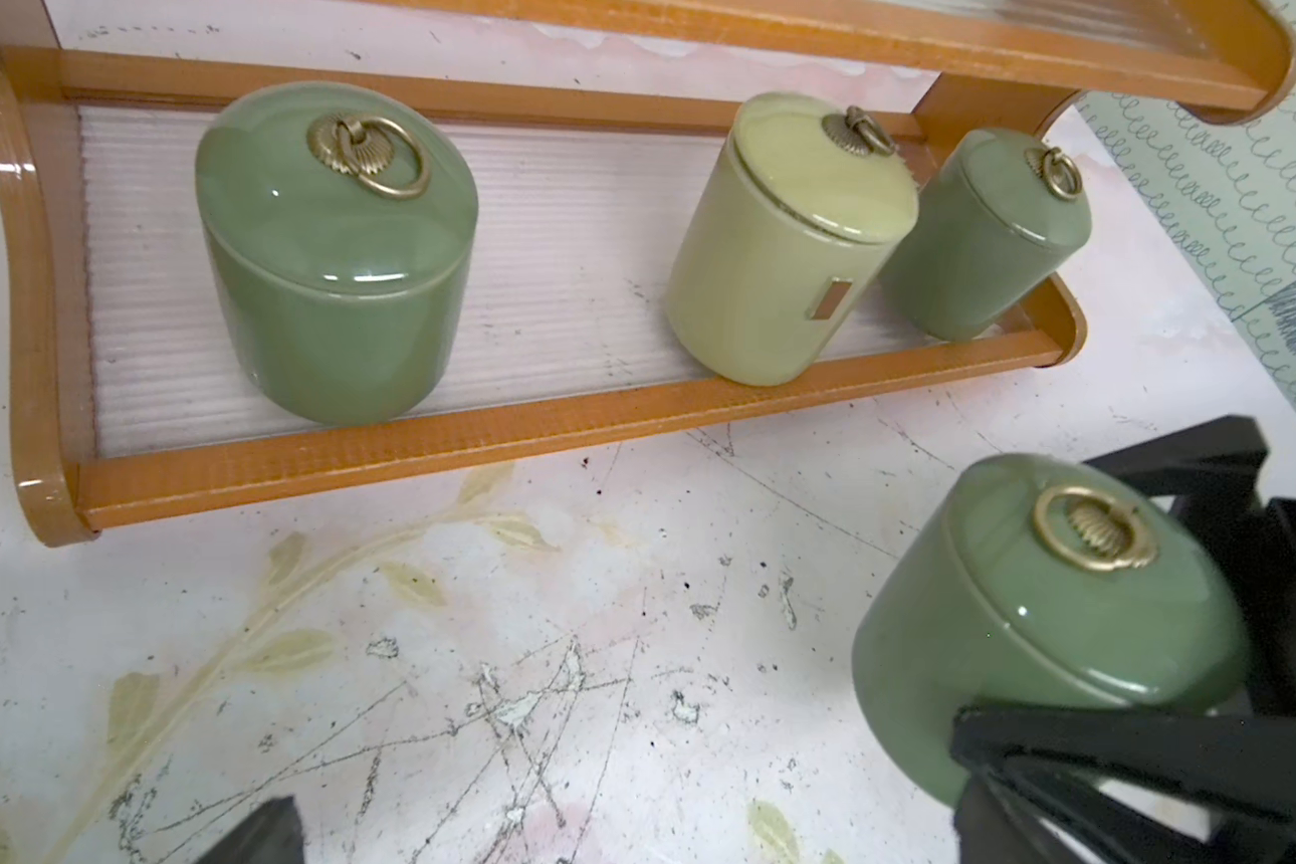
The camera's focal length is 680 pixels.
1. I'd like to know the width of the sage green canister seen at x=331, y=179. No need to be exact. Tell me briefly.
Looks like 7 centimeters.
